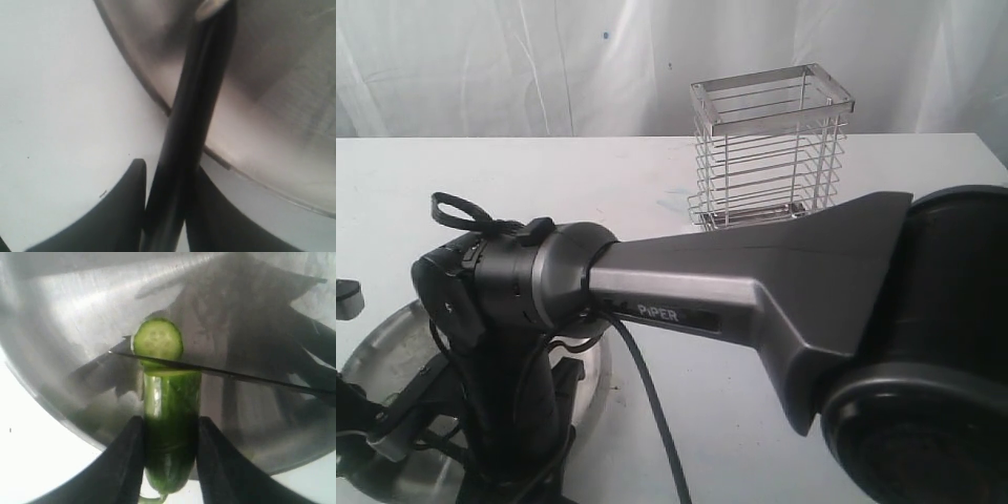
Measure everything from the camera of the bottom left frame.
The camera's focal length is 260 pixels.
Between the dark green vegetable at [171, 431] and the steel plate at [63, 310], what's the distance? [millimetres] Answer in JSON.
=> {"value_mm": 78}
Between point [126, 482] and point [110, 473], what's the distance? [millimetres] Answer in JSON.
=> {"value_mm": 5}
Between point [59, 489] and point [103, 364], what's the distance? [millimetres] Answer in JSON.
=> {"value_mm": 74}
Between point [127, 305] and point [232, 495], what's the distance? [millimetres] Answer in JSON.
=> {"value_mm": 99}
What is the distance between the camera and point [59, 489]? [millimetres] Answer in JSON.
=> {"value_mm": 65}
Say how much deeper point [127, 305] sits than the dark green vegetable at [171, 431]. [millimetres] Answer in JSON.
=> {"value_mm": 29}
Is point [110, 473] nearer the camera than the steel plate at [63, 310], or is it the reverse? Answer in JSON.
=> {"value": "point [110, 473]"}
